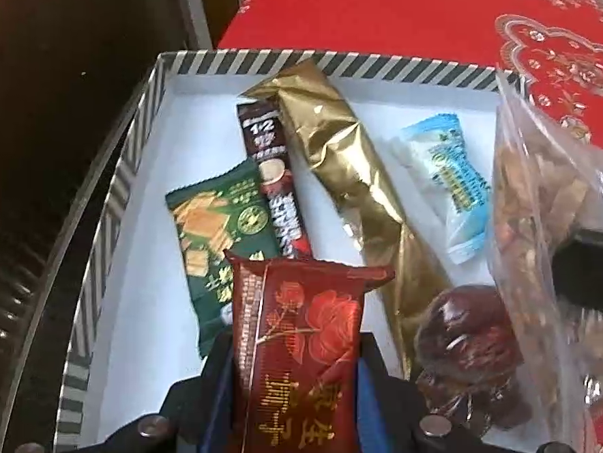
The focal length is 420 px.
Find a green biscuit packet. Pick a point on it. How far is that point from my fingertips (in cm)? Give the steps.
Where the fingertips would meet: at (290, 346), depth ≈ 13.1 cm
Green biscuit packet: at (220, 215), depth ≈ 20.3 cm
Forward = object depth - fingertip depth = 20.3 - 13.1 = 7.2 cm
Right of the fingertips ≈ -3.4 cm
Down from the fingertips ≈ -4.6 cm
Distance = √(forward² + right² + down²) = √(7.2² + (-3.4)² + (-4.6)²) = 9.2 cm
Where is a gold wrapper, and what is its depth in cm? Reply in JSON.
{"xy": [337, 147], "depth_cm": 19.2}
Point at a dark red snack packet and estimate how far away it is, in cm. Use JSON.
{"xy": [292, 449], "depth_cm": 9.8}
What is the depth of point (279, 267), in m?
0.116
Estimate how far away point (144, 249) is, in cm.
21.0
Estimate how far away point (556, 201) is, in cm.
7.9
